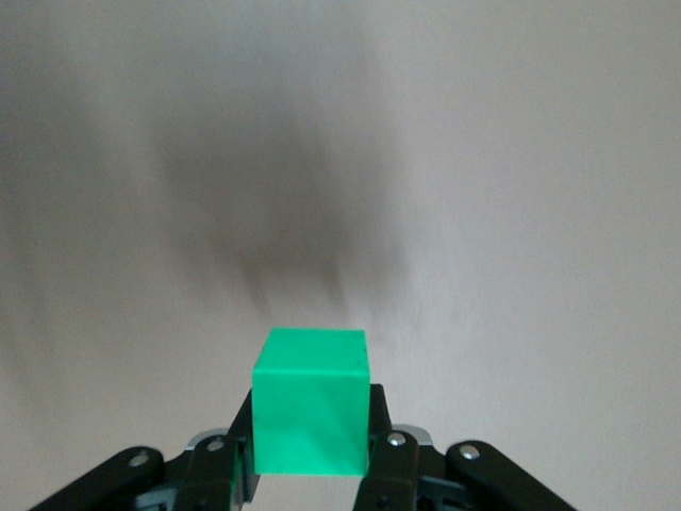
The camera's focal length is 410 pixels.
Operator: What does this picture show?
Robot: A black robotic gripper holds a green cube in front of a plain, pale grey surface with soft shadows on it.
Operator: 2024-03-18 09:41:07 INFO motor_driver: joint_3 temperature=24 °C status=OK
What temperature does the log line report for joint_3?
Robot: 24 °C
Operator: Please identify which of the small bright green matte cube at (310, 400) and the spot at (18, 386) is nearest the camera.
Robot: small bright green matte cube at (310, 400)
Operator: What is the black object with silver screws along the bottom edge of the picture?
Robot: It is a robotic gripper.
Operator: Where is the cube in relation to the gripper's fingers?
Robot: The cube is held between the gripper's two fingers.
